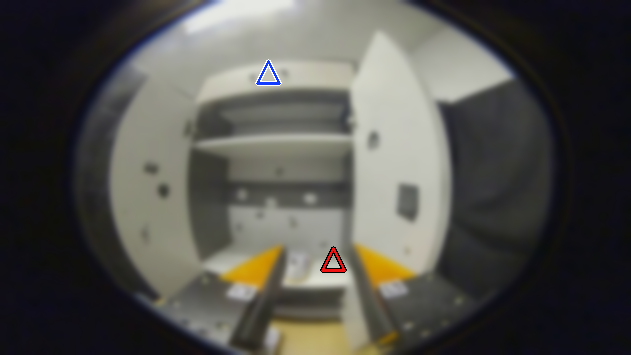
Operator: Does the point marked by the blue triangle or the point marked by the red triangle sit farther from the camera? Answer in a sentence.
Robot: Of the two, the point marked by the blue triangle and the point marked by the red triangle, the farther is the point marked by the red triangle.
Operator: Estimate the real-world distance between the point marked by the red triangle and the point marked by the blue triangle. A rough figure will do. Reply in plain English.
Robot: Straight-line distance, the point marked by the red triangle to the point marked by the blue triangle: 754 mm.
